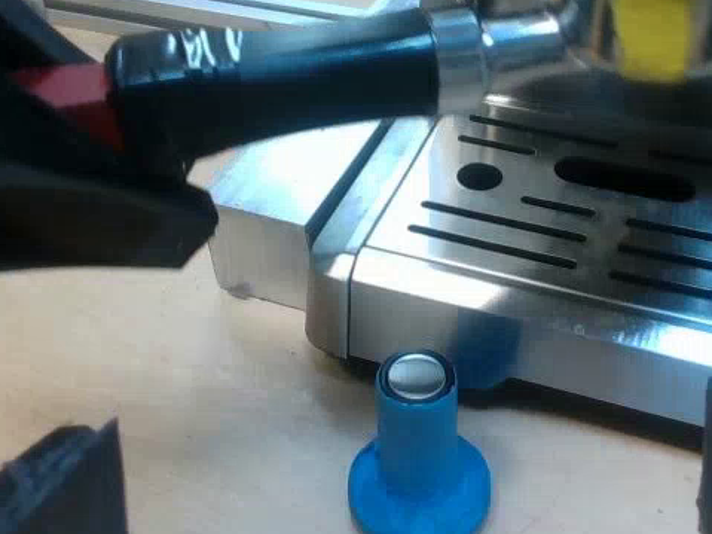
From the camera's point of view, is the wooden table at (208, 380) more than 30 centimeters away? Yes or no? Answer: Yes
For this image, is the blue tamper at (419, 461) less than 60 centimeters away from the camera? Yes or no? Answer: Yes
depth of the spot at (614, 37)
I need it in cm. Roughly is fine. Number only. Answer: 19
does the spot at (694, 176) sit further than 50 centimeters away from the lens
Yes or no? Answer: No
Could you estimate how far the slotted drip tray at (626, 232) is from the camera, in cm? Roughly is fine. Number only. Answer: 34
Find the depth of the spot at (14, 37). I need it in cm. Roughly is fine. Number only. Answer: 20
distance the spot at (694, 176) and the spot at (354, 301)
I need it in cm. Roughly is fine. Number only. Answer: 15
